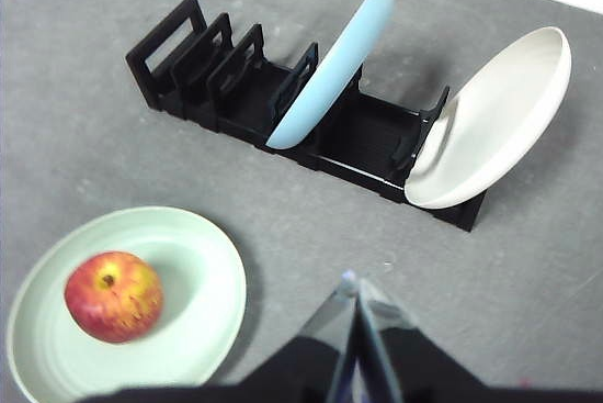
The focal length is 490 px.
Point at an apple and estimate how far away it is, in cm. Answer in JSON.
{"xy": [114, 297], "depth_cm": 39.4}
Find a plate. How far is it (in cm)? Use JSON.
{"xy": [197, 284], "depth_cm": 46.3}
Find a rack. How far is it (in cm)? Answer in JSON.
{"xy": [252, 98], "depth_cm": 59.6}
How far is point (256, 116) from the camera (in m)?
0.581
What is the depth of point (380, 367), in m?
0.089
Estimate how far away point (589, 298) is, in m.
0.470
